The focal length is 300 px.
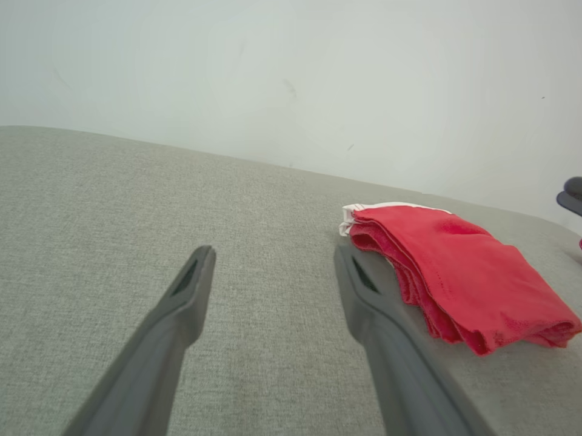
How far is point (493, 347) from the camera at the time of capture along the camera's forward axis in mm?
182

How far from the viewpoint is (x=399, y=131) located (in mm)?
640

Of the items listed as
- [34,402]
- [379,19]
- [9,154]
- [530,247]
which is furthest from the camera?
[379,19]

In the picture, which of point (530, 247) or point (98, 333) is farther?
point (530, 247)

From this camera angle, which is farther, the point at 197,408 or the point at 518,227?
the point at 518,227

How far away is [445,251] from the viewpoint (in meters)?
0.24

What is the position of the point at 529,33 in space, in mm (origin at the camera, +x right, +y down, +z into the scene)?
(456, -354, 571)

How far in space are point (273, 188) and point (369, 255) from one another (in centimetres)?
13.3

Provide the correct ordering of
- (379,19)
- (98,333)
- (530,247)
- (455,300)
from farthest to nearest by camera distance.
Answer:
(379,19)
(530,247)
(455,300)
(98,333)

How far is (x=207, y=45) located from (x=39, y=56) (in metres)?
0.29

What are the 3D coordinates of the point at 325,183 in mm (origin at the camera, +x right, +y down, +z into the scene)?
(45, -47, 408)

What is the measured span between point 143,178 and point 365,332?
0.925ft

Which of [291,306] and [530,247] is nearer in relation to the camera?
[291,306]

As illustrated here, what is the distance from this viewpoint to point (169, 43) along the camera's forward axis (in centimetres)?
47.7

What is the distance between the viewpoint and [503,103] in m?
0.64

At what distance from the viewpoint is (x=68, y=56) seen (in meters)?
0.46

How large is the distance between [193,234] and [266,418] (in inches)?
5.64

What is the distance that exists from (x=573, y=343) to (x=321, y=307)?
0.23 metres

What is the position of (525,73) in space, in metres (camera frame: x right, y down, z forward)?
(0.475, -0.293, 0.614)

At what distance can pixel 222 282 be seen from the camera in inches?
8.26

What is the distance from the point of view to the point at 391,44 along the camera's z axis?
0.54 m

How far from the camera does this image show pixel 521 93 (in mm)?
636

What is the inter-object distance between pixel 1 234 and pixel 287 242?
0.22 metres
